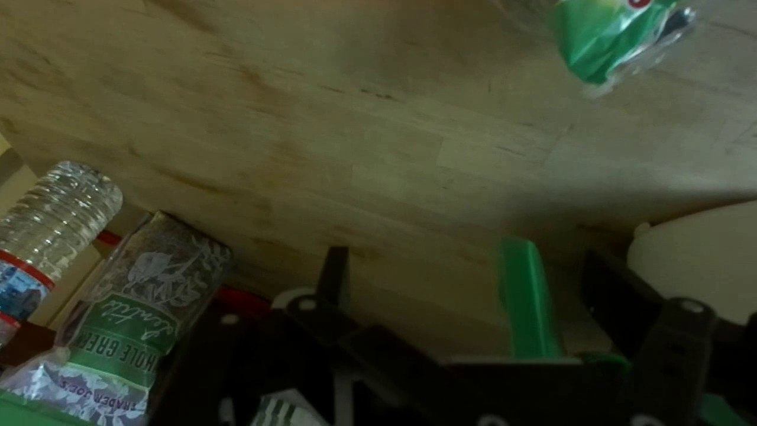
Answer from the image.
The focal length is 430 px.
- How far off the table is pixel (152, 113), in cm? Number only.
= 0.0
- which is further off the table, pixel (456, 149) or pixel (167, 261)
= pixel (167, 261)
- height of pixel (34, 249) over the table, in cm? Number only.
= 8.2
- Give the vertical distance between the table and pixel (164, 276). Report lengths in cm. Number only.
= 5.7
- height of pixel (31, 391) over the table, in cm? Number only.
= 16.9
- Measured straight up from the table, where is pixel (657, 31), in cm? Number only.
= 1.5
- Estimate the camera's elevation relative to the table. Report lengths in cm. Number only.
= 17.7
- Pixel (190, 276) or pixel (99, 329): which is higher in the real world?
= pixel (99, 329)
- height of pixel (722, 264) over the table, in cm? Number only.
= 3.2
